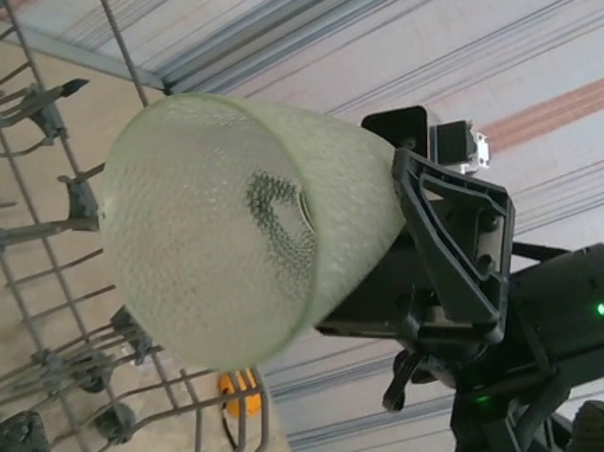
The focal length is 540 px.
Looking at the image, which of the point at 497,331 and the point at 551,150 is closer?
the point at 497,331

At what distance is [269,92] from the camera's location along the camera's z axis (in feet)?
2.53

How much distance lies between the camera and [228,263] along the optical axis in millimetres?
200

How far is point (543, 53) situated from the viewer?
0.65m

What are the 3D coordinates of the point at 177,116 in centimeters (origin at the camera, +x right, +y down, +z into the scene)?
(-3.8, -3.3, 16.6)

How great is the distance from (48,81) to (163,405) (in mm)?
346

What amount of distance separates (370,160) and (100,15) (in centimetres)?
53.5

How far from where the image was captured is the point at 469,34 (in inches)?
26.52

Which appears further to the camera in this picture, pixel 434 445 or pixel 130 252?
pixel 434 445

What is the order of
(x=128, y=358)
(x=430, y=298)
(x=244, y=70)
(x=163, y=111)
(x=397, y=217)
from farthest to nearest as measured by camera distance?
(x=244, y=70) → (x=128, y=358) → (x=430, y=298) → (x=397, y=217) → (x=163, y=111)

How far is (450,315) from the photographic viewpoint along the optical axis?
0.23m

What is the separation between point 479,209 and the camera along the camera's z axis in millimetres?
242

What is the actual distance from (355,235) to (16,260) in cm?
37.1

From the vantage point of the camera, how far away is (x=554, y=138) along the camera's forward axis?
0.65 m

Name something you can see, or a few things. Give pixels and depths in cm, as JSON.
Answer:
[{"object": "small green light", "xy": [600, 309], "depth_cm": 27.2}]

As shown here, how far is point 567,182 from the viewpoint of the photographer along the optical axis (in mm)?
643

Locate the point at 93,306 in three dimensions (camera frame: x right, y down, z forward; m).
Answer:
(-0.191, 0.074, 0.493)

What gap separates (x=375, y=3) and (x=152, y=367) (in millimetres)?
523
